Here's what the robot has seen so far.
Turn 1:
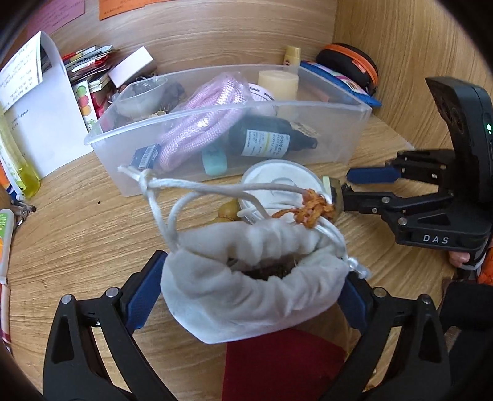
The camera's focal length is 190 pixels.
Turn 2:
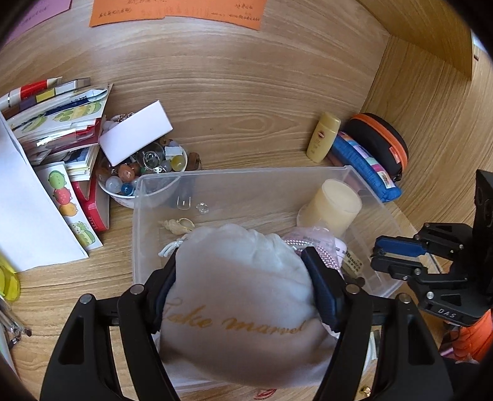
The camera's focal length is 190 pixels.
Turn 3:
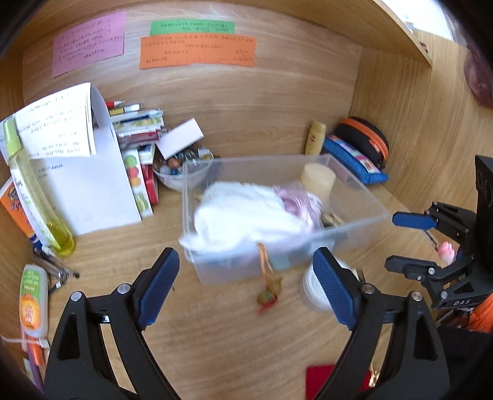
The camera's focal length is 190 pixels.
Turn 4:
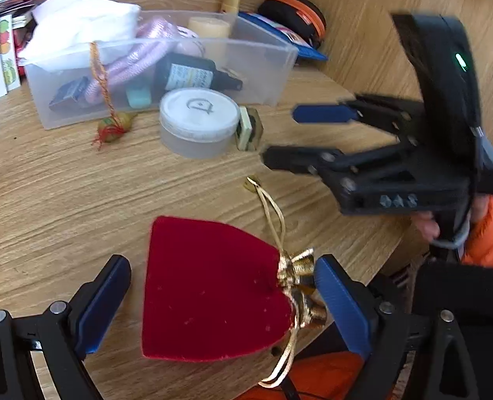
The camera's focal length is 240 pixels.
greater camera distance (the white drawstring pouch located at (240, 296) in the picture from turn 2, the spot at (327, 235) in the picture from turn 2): the spot at (327, 235) in the picture from turn 2
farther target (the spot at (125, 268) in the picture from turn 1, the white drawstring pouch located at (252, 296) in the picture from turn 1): the spot at (125, 268) in the picture from turn 1
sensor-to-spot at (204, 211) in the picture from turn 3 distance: 0.15m
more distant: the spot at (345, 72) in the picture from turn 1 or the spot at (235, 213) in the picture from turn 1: the spot at (345, 72) in the picture from turn 1
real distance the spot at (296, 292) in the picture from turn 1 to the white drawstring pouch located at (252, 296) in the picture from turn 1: 0.02m
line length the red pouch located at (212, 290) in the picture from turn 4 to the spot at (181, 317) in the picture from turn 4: 0.02m
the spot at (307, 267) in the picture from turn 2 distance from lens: 0.10m
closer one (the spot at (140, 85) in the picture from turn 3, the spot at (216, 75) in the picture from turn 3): the spot at (140, 85) in the picture from turn 3
